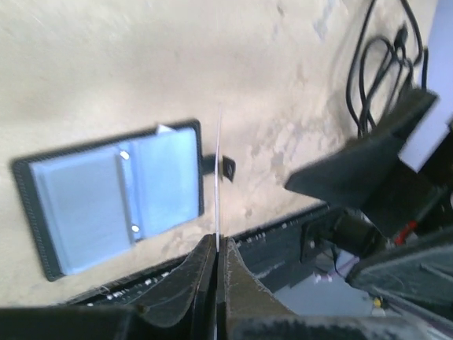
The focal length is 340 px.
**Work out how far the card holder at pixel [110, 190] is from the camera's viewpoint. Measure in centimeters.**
27.6

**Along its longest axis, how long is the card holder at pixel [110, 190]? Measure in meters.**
0.153

